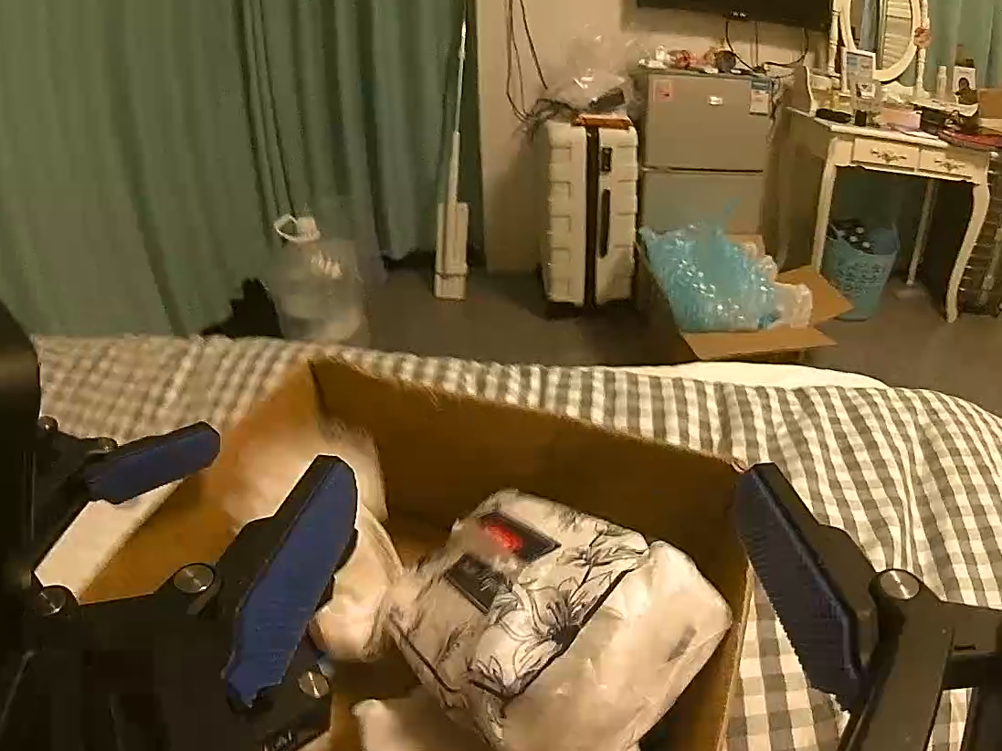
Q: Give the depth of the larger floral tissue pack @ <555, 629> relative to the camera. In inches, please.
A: About 5.5 inches.
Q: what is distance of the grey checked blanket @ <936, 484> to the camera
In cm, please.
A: 29.4 centimeters.
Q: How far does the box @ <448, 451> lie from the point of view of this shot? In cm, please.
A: 25.4 centimeters from the camera.
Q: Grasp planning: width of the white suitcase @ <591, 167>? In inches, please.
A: Something like 10.8 inches.
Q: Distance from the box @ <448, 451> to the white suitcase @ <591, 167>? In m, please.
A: Roughly 1.444 meters.
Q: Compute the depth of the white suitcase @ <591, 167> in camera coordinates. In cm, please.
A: Depth: 160.2 centimeters.
